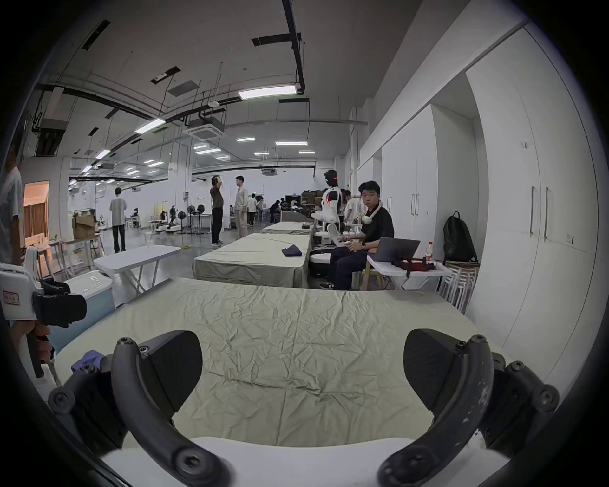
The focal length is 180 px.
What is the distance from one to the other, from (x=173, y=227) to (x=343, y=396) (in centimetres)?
780.0

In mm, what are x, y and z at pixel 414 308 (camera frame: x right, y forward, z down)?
(636, 878, 373)

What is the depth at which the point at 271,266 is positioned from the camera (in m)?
1.575

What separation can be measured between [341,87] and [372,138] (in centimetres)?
274.9

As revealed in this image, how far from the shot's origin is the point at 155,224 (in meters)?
5.996

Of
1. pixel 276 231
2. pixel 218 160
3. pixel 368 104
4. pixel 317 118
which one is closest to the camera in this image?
pixel 276 231

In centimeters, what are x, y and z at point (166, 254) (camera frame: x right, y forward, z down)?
(-94.1, 99.3, 7.3)

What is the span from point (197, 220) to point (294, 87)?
5.813m

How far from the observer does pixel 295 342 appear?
0.655 m

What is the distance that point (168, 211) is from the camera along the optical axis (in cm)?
616.9

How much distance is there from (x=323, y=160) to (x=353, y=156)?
60.12 inches

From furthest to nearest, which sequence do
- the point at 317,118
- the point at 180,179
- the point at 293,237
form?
the point at 180,179 → the point at 317,118 → the point at 293,237

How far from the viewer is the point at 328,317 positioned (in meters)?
0.834

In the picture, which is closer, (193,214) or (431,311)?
(431,311)

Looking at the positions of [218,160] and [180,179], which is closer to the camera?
[180,179]

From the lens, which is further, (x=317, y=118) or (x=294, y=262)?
(x=317, y=118)

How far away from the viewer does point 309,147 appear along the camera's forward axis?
695.2 centimetres

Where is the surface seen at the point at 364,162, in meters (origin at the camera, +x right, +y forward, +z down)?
(1.656, 4.477, -2.255)

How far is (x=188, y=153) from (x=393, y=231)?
29.493 feet

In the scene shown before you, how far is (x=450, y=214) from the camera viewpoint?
4.797 ft

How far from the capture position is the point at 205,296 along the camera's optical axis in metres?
0.933

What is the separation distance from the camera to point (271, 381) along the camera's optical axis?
1.497ft

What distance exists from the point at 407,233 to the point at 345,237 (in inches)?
36.34
